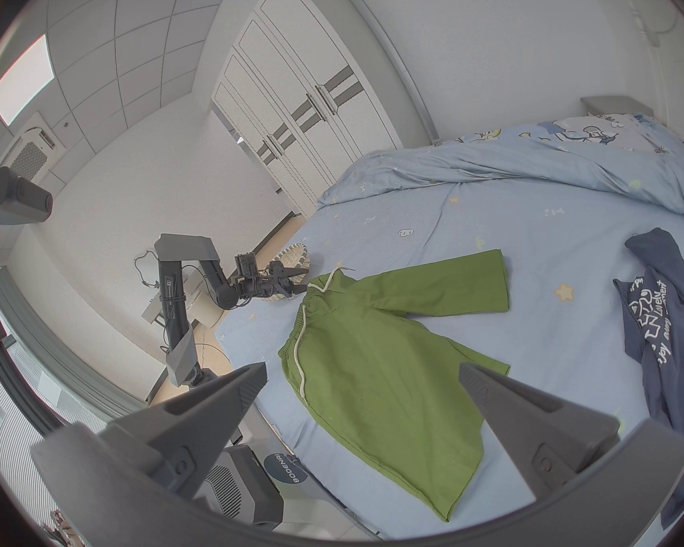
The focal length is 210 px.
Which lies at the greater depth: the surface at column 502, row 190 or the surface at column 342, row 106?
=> The farther one is the surface at column 342, row 106.
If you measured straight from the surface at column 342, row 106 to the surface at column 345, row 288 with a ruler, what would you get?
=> About 131.7 cm apart.
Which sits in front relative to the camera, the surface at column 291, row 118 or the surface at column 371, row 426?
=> The surface at column 371, row 426, by the look of it.
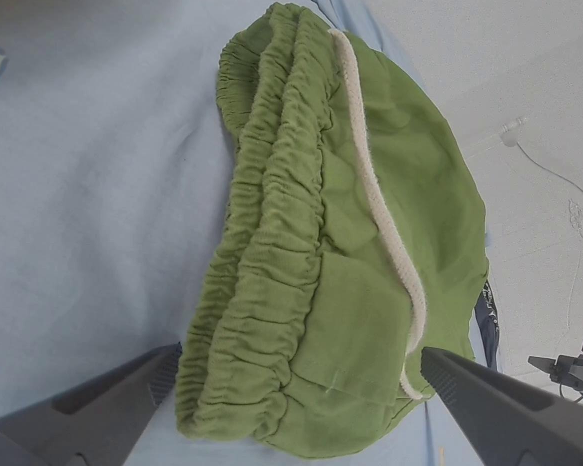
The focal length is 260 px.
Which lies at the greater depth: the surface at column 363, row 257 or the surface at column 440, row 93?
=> The farther one is the surface at column 440, row 93.
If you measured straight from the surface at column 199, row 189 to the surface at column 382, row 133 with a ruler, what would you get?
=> About 10.3 cm apart.
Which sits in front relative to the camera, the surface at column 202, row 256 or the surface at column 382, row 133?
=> The surface at column 202, row 256, by the look of it.
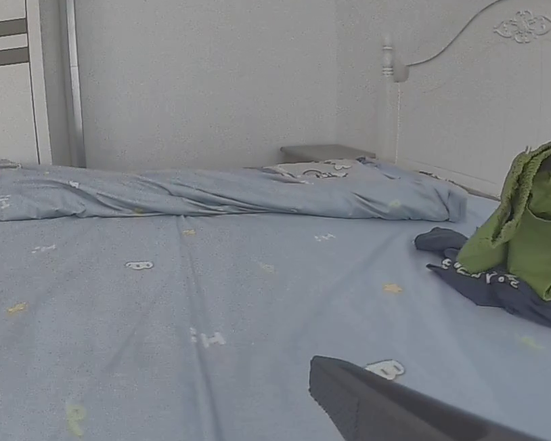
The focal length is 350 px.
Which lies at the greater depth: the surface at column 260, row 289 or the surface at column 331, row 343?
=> The farther one is the surface at column 260, row 289.
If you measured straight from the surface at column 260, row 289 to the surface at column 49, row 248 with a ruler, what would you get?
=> About 44.2 cm apart.
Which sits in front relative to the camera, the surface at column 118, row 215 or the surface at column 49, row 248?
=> The surface at column 49, row 248, by the look of it.
